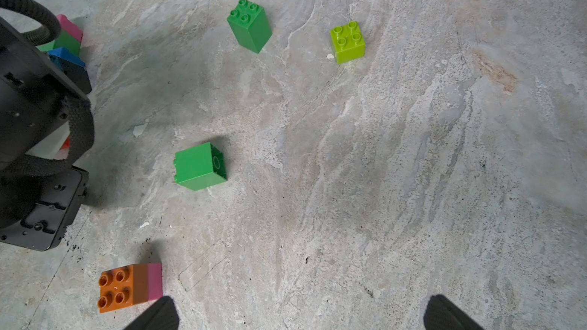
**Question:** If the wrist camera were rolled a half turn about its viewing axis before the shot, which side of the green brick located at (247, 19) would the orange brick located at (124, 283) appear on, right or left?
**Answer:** right

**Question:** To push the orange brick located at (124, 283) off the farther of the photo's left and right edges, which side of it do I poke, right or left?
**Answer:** left

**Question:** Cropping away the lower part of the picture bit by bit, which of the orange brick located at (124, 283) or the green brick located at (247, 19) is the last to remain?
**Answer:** the green brick

